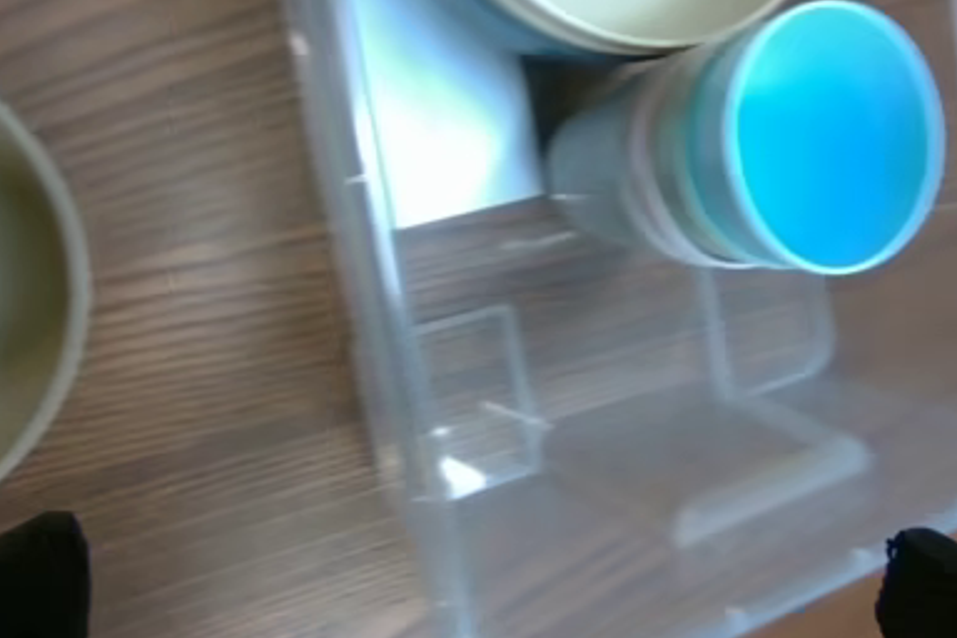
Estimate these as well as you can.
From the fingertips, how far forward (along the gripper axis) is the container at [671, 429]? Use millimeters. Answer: I'd say 243 millimeters.
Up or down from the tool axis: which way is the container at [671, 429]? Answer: The gripper should go down.
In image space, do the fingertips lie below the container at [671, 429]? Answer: Yes.
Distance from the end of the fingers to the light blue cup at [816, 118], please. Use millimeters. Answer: Looks like 189 millimeters.
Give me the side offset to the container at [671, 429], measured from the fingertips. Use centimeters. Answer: Best guess: 8.7 centimeters right.
